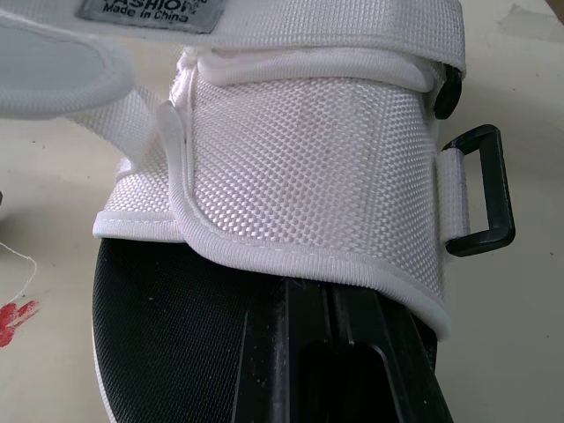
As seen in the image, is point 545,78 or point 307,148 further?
point 545,78

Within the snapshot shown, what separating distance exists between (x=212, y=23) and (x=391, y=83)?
49 millimetres

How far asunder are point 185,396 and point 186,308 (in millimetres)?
21

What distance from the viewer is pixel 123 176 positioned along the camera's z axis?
9.9 centimetres

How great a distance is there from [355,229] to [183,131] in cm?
5.2

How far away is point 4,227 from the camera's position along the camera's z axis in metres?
0.128

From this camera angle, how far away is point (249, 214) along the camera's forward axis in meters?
0.072

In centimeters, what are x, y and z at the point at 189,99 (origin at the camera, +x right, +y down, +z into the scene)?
(-2.6, -3.1, 9.6)

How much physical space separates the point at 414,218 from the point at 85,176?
13.4cm

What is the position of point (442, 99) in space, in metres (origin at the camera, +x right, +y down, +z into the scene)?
(0.047, -0.033, 0.102)

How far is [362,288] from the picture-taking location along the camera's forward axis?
0.210 feet

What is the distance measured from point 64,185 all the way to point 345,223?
0.423ft

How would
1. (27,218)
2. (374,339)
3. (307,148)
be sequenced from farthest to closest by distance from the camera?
1. (27,218)
2. (307,148)
3. (374,339)

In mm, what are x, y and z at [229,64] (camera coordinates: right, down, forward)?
(-14, -39, 92)

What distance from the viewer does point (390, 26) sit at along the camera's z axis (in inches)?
3.33

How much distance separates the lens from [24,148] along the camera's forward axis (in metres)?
0.155

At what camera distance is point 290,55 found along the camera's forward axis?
0.285ft

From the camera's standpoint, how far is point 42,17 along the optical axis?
0.255ft

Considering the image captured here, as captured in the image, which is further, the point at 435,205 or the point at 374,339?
the point at 435,205

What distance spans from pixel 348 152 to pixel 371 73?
23 millimetres

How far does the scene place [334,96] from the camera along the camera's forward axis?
8.4 cm

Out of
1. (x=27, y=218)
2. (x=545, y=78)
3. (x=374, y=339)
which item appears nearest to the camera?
(x=374, y=339)

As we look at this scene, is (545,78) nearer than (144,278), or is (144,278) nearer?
(144,278)
